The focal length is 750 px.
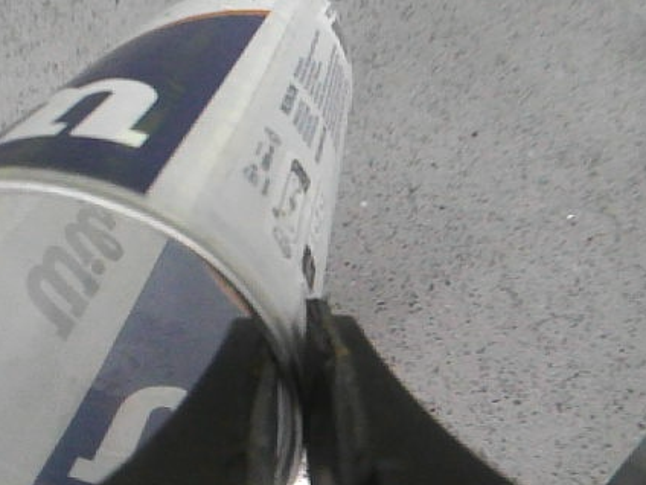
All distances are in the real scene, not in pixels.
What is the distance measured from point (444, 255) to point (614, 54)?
0.142m

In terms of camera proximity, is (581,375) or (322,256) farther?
(581,375)

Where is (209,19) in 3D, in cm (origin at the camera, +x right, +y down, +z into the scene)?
(-2.6, -5.1, 16.8)

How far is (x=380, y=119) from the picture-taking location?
0.361 metres

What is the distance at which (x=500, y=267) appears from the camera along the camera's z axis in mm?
352

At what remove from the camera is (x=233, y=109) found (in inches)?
5.41

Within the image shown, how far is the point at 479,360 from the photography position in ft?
1.120

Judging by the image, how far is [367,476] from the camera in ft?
0.256

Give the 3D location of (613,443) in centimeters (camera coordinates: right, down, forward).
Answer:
(12.6, 8.7, 34.1)

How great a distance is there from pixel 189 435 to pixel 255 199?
52 mm

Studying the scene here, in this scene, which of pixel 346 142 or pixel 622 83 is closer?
pixel 346 142

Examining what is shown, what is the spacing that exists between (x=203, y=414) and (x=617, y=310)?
305mm

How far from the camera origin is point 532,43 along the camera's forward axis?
38.1 centimetres

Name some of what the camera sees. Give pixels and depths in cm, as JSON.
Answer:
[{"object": "tennis can", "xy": [166, 157], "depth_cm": 11.7}]

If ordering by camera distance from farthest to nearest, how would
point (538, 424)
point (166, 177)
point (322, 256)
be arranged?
point (538, 424) > point (322, 256) > point (166, 177)

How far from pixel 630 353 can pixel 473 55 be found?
0.158 meters

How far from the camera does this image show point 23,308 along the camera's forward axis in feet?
0.534

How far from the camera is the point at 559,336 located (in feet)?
1.143
